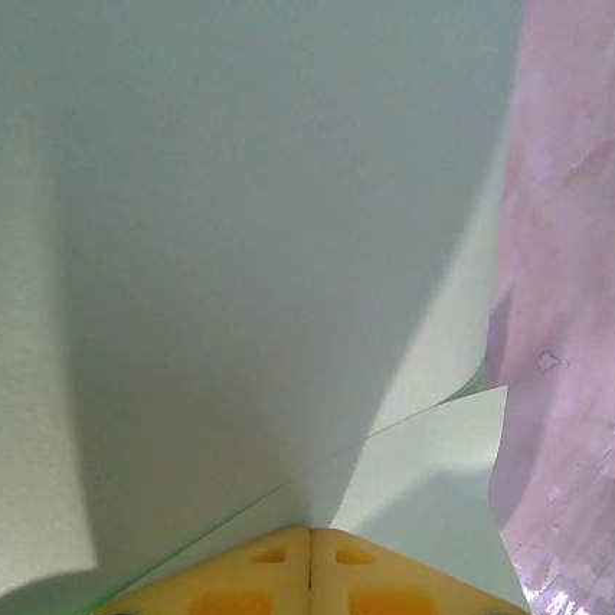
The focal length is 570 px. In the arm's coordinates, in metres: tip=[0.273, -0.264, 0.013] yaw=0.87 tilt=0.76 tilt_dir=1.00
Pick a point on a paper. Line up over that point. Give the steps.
Paper: pixel (215, 216)
Going straight down, the gripper lands at: (304, 553)
Offset right in the image ≈ -0.015 m
Offset up in the image ≈ 0.057 m
Image right, in the arm's axes = (cos(yaw), sin(yaw)) = (cos(0.87), sin(0.87)) = (0.645, 0.764)
Image up, in the arm's axes = (-sin(yaw), cos(yaw)) = (-0.764, 0.645)
Move = offset right * image right + offset up * image up = -0.015 * (0.645, 0.764) + 0.057 * (-0.764, 0.645) = (-0.053, 0.025) m
New position = tip + move = (0.273, -0.264) + (-0.053, 0.025) = (0.220, -0.239) m
Length of the move = sqrt((-0.053)^2 + 0.025^2) = 0.059 m
Lined up before moving (within 0.02 m)? 0.059 >= 0.02, so no
